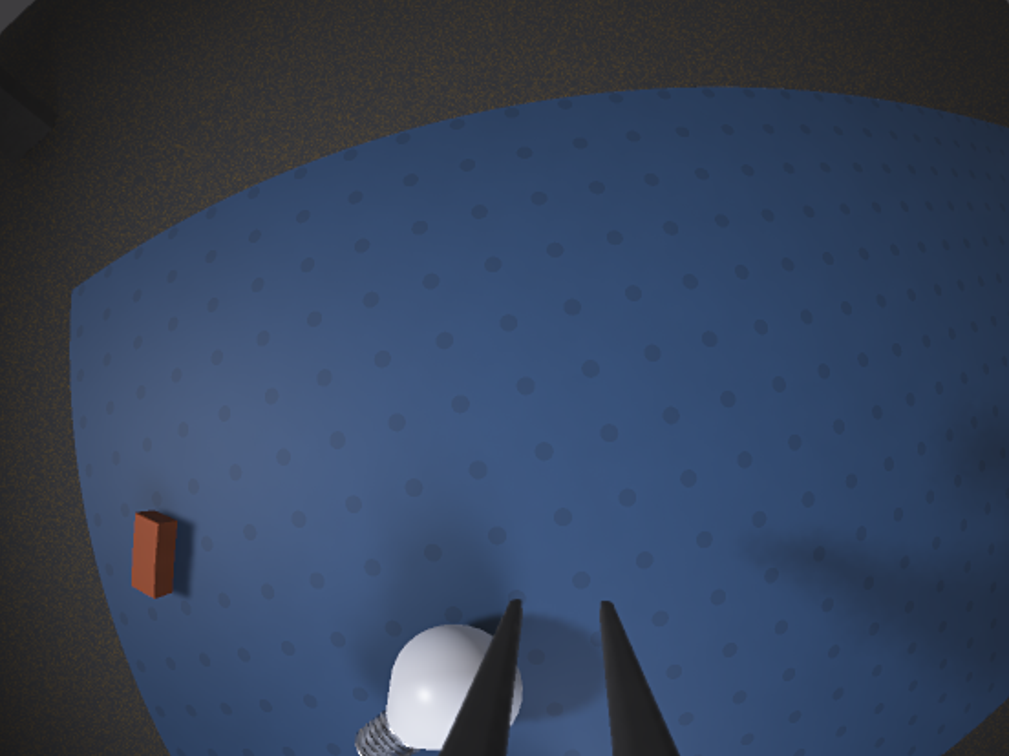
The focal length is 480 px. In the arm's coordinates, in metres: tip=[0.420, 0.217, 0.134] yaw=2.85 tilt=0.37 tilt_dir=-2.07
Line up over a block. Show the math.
Block: pixel (154, 554)
Where the gripper would land: (544, 543)
Offset right in the picture ~ -0.219 m
Offset up in the picture ~ -0.018 m
Picture right, in the arm's axes = (cos(yaw), sin(yaw)) = (cos(2.85), sin(2.85)) = (-0.958, 0.287)
Picture up, in the arm's axes = (-sin(yaw), cos(yaw)) = (-0.287, -0.958)
Move = offset right * picture right + offset up * picture up = -0.219 * (-0.958, 0.287) + (-0.018) * (-0.287, -0.958) = (0.215, -0.046) m
New position = tip + move = (0.420, 0.217) + (0.215, -0.046) = (0.635, 0.171) m
Distance to move = sqrt(0.215**2 + (-0.046)**2) = 0.220 m
Lined up to begin with (within 0.02 m)? 0.220 >= 0.02, so no
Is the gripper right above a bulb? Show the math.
Bulb: pixel (426, 694)
Where the gripper would land: (544, 543)
Offset right in the picture ~ -0.050 m
Offset up in the picture ~ -0.054 m
Picture right, in the arm's axes = (cos(yaw), sin(yaw)) = (cos(2.85), sin(2.85)) = (-0.958, 0.287)
Picture up, in the arm's axes = (-sin(yaw), cos(yaw)) = (-0.287, -0.958)
Move = offset right * picture right + offset up * picture up = -0.050 * (-0.958, 0.287) + (-0.054) * (-0.287, -0.958) = (0.063, 0.037) m
New position = tip + move = (0.420, 0.217) + (0.063, 0.037) = (0.483, 0.254) m
Distance to move = sqrt(0.063**2 + 0.037**2) = 0.073 m
Lined up (within 0.02 m)? 0.073 >= 0.02, so no
